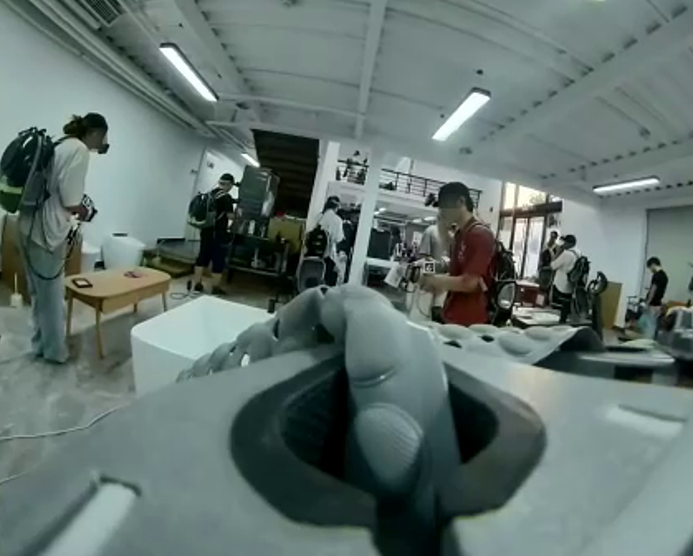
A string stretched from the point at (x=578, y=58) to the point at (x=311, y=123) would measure 3.6 m.
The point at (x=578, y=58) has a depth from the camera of 1.0 m.
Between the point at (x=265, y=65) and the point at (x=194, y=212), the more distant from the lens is the point at (x=194, y=212).
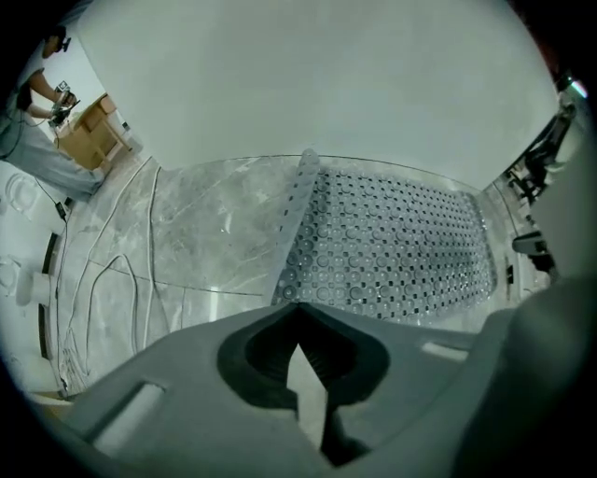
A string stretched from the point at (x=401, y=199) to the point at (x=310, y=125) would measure 0.3 m.
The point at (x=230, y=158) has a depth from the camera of 0.3 m.
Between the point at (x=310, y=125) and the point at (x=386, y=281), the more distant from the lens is the point at (x=310, y=125).
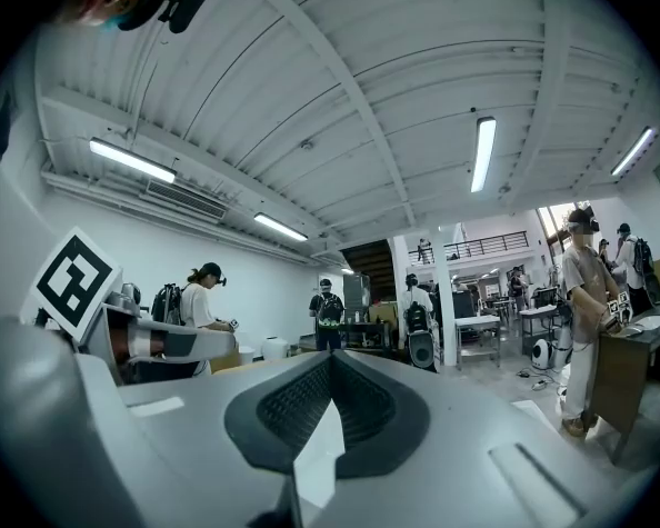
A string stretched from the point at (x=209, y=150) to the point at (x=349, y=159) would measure 1.7 m.
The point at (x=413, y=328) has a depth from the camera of 2.0 m.
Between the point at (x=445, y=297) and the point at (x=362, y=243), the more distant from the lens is the point at (x=362, y=243).
